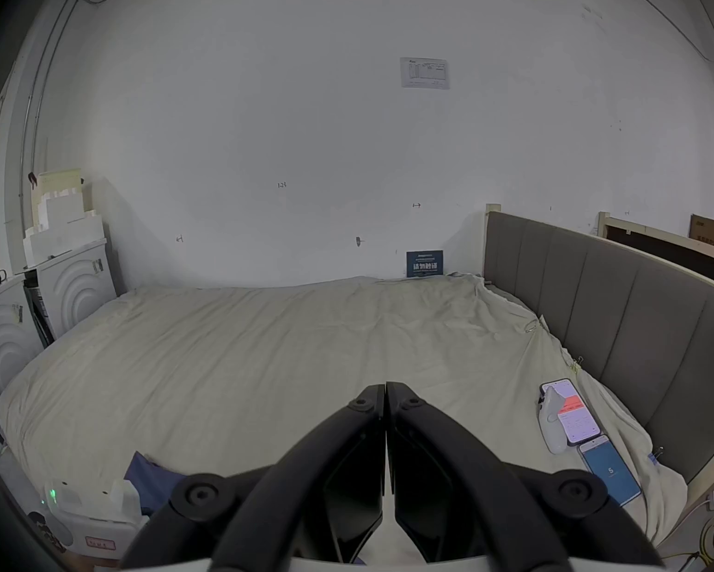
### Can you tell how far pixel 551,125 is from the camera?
~35.9 in.

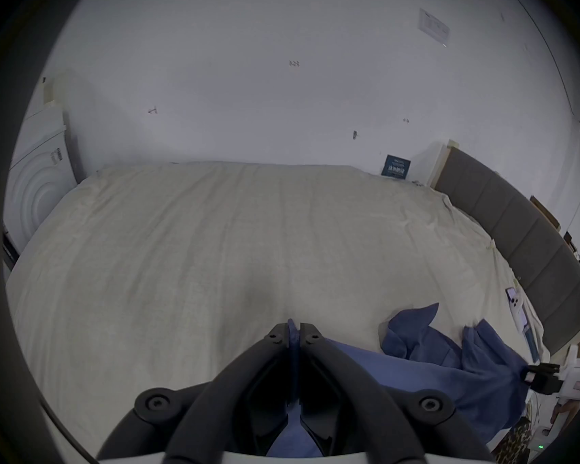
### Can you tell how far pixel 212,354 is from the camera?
~9.1 in.

